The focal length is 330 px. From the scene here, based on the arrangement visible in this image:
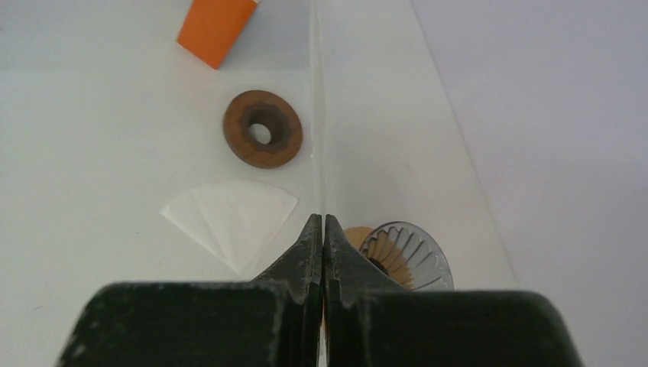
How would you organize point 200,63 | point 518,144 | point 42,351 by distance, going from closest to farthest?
point 42,351 < point 200,63 < point 518,144

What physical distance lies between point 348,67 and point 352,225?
0.261 m

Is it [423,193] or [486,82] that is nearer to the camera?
[423,193]

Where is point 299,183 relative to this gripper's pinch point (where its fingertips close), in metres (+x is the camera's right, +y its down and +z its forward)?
(-0.035, -0.017, 0.284)

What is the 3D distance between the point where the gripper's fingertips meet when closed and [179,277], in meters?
0.248

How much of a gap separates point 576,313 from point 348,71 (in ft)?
1.807

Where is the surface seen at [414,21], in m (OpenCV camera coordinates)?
(0.181, -0.334, 0.677)

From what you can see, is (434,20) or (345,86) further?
(434,20)

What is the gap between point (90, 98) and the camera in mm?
335

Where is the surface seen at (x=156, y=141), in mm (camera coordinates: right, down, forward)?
(-185, -45, 356)

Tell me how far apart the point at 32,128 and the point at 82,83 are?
0.209 feet

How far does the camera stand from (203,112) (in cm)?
39.3

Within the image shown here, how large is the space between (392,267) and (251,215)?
173mm

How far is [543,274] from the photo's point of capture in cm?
57.1

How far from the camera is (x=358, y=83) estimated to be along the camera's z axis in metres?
0.542

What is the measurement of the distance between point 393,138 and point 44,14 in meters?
0.465

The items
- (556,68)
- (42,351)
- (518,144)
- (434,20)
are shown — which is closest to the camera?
(42,351)

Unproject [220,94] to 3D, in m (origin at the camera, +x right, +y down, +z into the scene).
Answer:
(-0.133, -0.111, 0.410)

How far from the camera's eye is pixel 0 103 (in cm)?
29.7

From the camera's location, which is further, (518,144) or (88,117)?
(518,144)

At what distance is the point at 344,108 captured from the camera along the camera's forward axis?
511 millimetres

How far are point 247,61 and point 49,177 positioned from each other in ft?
0.855

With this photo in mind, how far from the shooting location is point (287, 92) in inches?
18.27

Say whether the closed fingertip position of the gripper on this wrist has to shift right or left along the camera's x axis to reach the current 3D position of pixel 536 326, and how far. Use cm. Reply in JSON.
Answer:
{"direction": "right", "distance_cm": 2.1}

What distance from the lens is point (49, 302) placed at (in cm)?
27.7

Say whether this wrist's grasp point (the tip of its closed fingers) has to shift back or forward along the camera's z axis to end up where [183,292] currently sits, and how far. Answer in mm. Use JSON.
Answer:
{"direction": "back", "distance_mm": 117}

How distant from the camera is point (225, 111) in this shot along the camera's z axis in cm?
38.2
